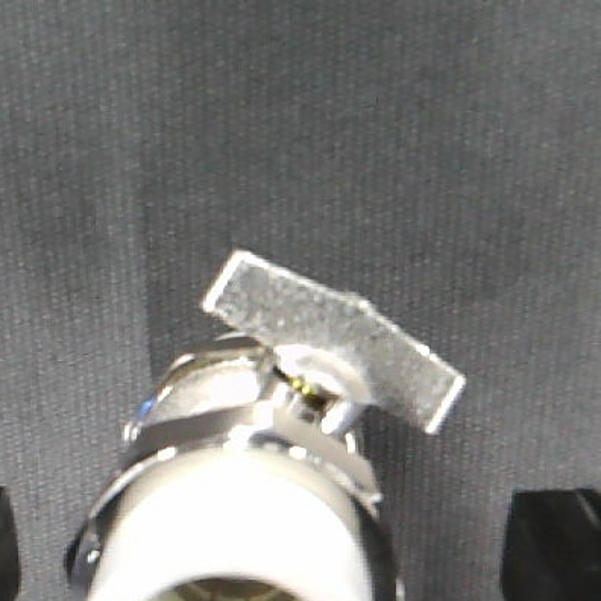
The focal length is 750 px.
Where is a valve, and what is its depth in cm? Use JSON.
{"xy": [261, 501], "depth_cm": 9.6}
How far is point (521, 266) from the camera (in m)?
0.17
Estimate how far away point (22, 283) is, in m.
0.17
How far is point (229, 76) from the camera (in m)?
0.16
